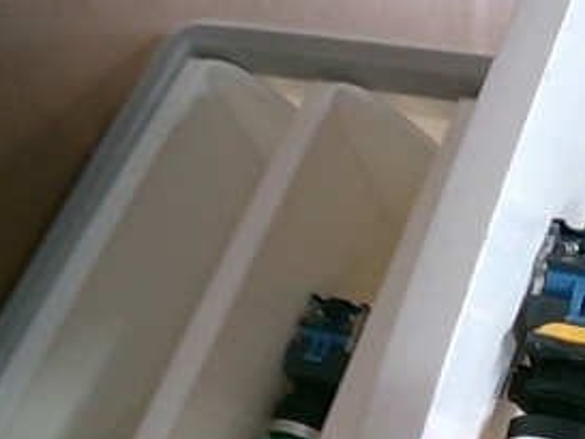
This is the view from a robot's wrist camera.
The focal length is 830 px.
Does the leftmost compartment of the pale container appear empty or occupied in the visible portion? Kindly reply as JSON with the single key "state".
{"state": "empty"}
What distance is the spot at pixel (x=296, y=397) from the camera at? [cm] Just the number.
36.9
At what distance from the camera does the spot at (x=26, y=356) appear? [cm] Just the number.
34.0
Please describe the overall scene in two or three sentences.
The photo shows a pale, grey-rimmed container with long, sloping compartments, set against a brownish-pink background. A small black and blue component, apparently an electrical part, lies in one compartment near the bottom of the view. At the right, beyond a broad white edge, a similar black and blue component with a yellow part is partly visible.
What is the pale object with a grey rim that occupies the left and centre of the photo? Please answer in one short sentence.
It is a tray or bin divided into long compartments.
